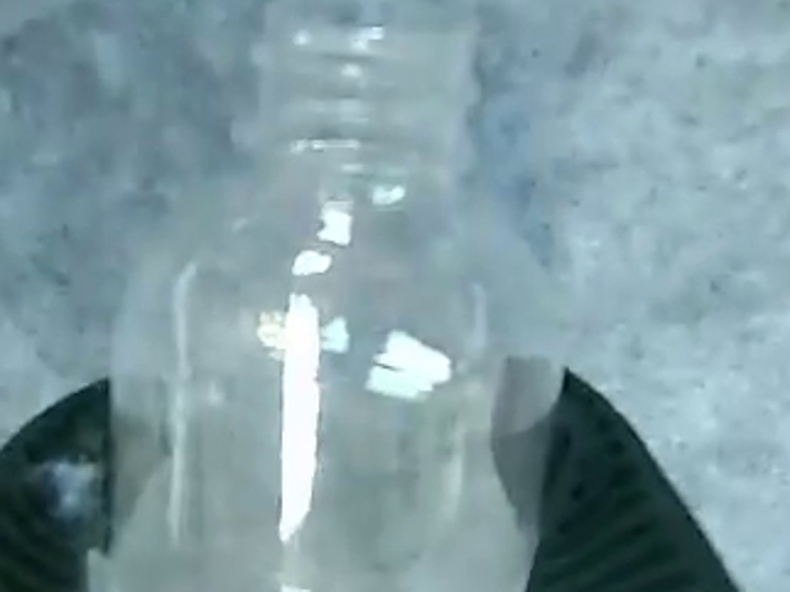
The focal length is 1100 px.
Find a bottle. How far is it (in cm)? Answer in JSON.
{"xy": [337, 379], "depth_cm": 11.2}
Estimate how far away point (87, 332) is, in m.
0.125
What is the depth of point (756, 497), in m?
0.132
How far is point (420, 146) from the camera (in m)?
0.108
